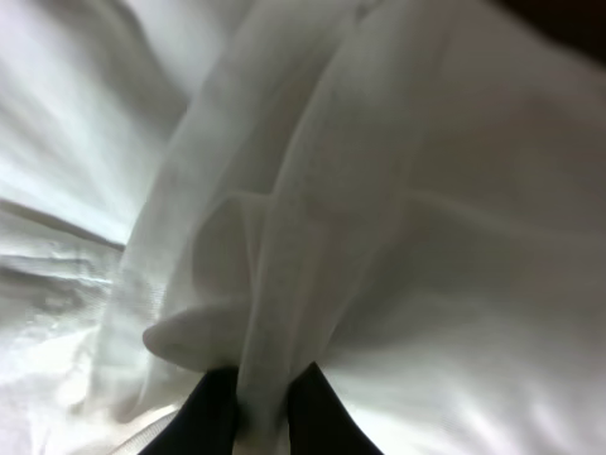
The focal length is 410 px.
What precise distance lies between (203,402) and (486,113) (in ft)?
0.272

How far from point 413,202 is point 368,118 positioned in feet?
0.072

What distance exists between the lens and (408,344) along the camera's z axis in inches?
4.03

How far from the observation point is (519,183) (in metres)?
0.100

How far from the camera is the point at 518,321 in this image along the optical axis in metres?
0.107

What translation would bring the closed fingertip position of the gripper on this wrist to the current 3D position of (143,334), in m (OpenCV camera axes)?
(-0.029, -0.009, 0.001)

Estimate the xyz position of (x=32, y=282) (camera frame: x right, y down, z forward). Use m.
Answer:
(-0.069, 0.014, 0.097)

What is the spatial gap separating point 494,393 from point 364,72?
0.292 feet

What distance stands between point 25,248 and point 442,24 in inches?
4.24

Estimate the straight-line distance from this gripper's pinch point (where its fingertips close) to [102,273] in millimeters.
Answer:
46

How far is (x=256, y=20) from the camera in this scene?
0.278ft

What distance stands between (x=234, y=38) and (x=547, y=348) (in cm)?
10.7

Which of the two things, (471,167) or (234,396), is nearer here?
(234,396)

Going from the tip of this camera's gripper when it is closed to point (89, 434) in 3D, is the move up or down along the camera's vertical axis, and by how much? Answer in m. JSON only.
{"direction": "down", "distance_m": 0.022}

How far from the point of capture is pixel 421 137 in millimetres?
91

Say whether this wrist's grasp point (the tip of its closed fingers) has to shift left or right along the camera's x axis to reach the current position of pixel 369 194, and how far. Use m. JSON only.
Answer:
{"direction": "right", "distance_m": 0.023}

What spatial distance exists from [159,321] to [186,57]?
6.0cm

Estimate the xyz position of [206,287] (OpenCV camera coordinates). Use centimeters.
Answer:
(-2.2, 1.4, 9.1)

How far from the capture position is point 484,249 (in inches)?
3.95

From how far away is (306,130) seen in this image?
3.33 inches

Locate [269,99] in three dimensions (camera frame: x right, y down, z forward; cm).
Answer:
(-0.7, -2.7, 8.5)

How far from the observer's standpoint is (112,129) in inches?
3.63

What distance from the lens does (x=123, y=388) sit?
3.92 inches

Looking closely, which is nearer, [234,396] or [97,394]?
[234,396]
